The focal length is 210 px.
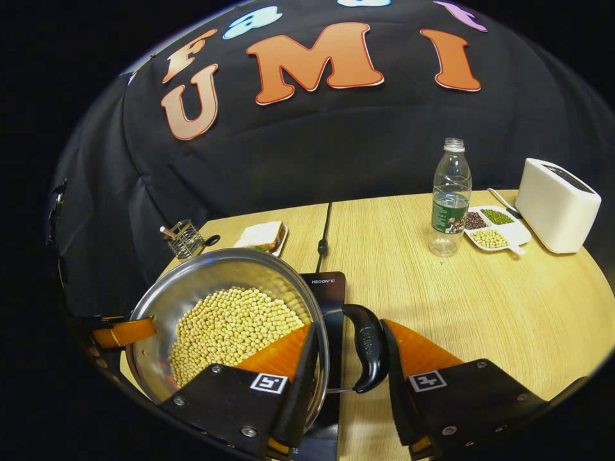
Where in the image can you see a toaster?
[557, 205]

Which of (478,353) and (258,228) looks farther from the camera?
(258,228)

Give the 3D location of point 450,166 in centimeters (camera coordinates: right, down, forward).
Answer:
(19.2, -10.6, 22.0)

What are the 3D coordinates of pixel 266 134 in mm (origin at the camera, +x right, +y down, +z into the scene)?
(-133, -314, 531)

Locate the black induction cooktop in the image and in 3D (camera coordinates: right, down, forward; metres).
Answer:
(328, 288), at (0.025, 0.085, 0.254)

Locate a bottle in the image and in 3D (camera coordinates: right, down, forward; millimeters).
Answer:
(450,198), at (204, -55, 240)

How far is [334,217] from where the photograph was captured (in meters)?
0.506

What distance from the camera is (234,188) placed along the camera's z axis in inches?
25.67

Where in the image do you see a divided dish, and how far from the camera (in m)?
[494, 227], 0.286 m

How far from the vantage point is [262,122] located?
1.662ft

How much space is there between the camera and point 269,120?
501mm

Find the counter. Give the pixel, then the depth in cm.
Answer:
(478,307), 19.4 cm

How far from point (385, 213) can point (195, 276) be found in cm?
42.6

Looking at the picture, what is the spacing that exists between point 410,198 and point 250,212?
0.522m

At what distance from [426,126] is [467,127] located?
5.35 inches

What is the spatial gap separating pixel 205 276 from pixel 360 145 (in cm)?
51.6

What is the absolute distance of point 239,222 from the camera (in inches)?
24.15

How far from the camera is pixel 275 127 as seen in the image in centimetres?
51.5

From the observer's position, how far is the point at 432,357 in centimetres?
6.8

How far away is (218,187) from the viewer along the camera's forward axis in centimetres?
65.6

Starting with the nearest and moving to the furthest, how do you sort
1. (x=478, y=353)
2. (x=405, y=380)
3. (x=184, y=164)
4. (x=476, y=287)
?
(x=405, y=380) → (x=478, y=353) → (x=476, y=287) → (x=184, y=164)

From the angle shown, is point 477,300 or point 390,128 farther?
point 390,128
